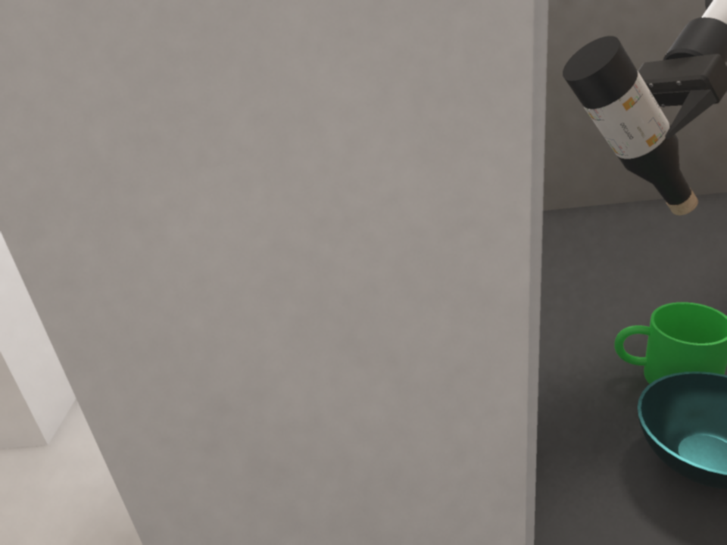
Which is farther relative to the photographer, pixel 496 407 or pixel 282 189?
pixel 496 407

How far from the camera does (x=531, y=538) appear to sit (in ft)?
0.836

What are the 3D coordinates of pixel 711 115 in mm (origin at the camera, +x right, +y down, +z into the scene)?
(599, -270, 1083)

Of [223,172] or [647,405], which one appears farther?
[647,405]

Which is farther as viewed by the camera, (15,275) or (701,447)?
(15,275)

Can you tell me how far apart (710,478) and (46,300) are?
1.892 feet

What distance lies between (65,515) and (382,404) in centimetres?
151.5

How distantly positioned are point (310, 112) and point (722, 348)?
661 millimetres

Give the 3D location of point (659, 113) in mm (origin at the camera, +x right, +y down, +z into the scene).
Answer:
(306, -164, 650)

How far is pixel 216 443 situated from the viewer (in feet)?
0.842

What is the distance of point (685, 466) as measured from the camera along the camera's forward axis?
582mm

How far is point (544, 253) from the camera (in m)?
1.039

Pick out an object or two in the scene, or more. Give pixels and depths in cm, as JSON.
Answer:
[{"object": "mug", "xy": [678, 352], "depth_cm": 69.3}]

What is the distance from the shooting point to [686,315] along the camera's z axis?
0.752 metres

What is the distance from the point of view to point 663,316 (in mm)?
752

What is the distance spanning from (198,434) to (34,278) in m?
0.087

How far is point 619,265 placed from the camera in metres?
0.982

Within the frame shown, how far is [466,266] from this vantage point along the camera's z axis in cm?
19.0
